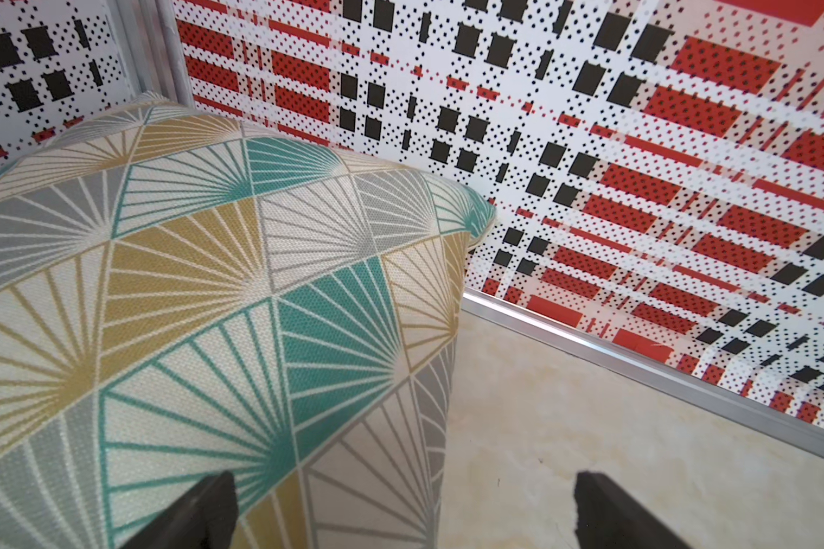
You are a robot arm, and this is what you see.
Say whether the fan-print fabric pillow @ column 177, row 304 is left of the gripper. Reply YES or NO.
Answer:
YES.
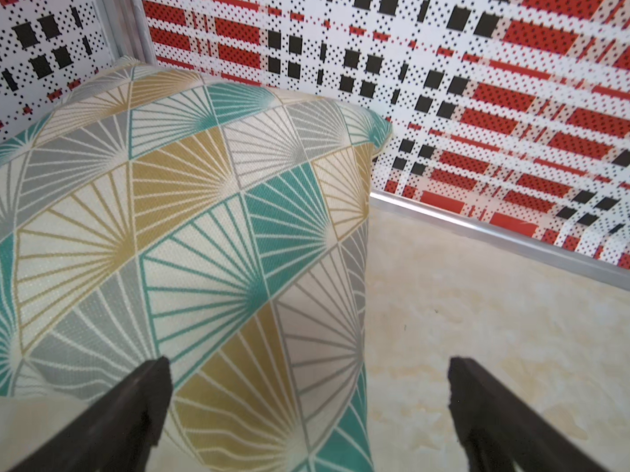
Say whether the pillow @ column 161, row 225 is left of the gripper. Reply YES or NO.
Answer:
YES.
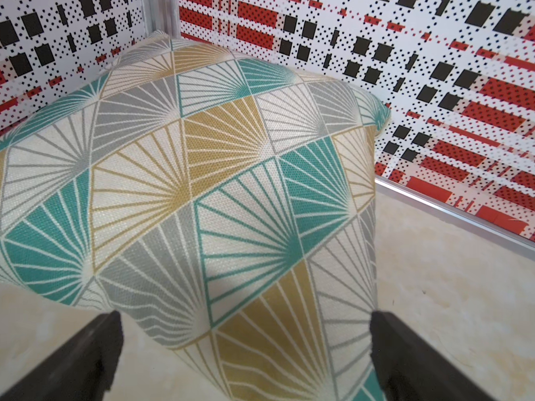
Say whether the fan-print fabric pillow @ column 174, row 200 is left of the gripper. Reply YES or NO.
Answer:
YES.
